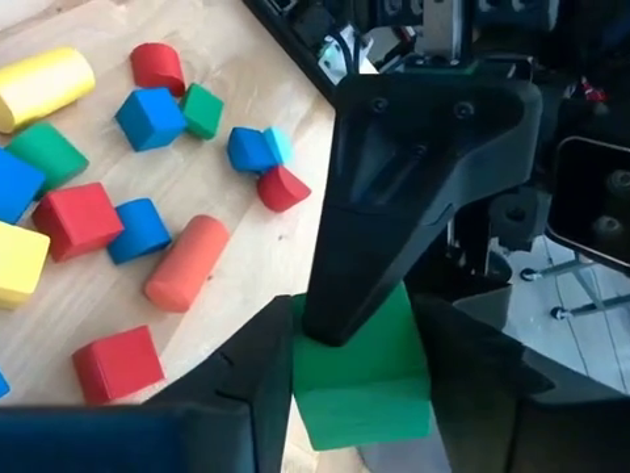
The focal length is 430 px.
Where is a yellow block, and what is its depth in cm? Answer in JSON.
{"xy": [15, 93], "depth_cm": 21.9}
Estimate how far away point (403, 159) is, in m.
0.121
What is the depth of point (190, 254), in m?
0.264
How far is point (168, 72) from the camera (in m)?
0.311
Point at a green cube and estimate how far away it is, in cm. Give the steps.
Location: (202, 105)
Edges: (181, 100), (218, 123)
Span in the image = sqrt((218 - 181)**2 + (123 - 100)**2) = 44 px
Real span ~ 3.1 cm
Distance = focal length * real span / span in the image = 430 * 3.1 / 44 = 30.3 cm
